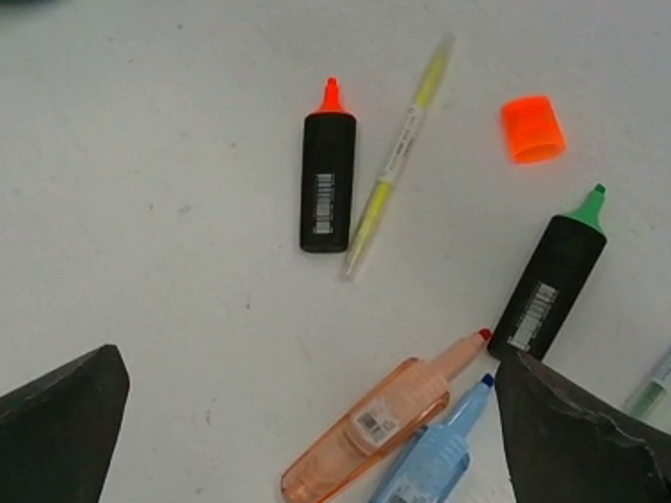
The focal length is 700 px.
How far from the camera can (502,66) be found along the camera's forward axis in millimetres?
383

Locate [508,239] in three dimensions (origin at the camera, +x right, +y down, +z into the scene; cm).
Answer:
(8.4, -0.6, 34.0)

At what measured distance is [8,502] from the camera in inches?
3.85

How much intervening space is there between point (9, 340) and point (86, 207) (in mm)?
81

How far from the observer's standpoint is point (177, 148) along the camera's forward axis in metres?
0.387

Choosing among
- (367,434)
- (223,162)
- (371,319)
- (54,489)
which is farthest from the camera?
(223,162)

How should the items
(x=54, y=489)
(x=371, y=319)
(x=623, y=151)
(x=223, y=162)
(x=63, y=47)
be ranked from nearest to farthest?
(x=54, y=489)
(x=371, y=319)
(x=623, y=151)
(x=223, y=162)
(x=63, y=47)

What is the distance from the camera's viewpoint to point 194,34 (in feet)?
1.381

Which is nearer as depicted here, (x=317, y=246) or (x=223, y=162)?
(x=317, y=246)

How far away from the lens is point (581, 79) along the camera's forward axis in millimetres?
373

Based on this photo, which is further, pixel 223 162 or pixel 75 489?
pixel 223 162

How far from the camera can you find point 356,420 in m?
0.298

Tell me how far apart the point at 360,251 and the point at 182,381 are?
106mm

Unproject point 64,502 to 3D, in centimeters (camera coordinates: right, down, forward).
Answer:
(-4.7, 4.4, 11.8)

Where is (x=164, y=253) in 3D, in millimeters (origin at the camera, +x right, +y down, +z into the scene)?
(-88, 1, 360)

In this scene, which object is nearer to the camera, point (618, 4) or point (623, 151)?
point (623, 151)

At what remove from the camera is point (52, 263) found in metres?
0.366

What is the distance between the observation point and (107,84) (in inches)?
16.28

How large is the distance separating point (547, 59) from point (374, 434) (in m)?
0.224

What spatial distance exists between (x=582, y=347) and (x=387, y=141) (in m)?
0.145

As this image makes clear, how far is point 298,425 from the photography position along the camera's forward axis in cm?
31.3

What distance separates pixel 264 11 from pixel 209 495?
27.7 cm

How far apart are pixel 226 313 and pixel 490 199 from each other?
142 millimetres
